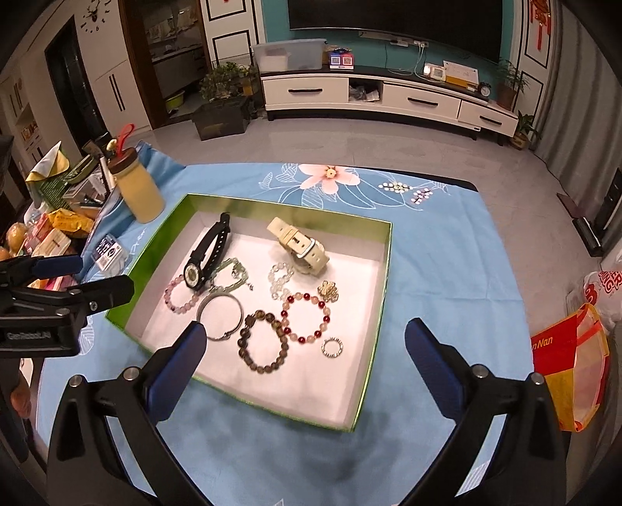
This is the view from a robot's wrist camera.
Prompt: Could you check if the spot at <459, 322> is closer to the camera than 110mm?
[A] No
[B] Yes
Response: A

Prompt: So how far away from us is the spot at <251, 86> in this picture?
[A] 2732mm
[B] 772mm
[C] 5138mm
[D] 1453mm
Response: D

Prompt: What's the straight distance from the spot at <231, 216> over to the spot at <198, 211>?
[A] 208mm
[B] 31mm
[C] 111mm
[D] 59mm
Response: D

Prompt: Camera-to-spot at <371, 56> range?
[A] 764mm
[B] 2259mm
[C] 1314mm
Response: C

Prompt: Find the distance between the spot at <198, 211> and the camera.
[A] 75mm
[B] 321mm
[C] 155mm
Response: B

